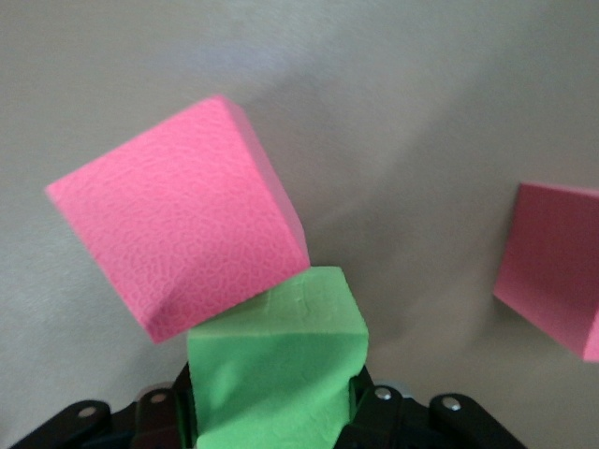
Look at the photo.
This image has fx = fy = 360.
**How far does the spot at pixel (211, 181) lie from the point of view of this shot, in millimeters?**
approximately 96 millimeters

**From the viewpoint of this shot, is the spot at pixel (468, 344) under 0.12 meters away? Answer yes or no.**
no

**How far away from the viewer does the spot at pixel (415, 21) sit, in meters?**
approximately 0.153 meters

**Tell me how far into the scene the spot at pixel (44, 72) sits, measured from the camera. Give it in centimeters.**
approximately 15.0 centimeters

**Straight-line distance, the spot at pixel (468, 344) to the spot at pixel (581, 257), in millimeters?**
approximately 80 millimeters

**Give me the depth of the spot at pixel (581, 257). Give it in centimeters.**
approximately 13.5 centimeters

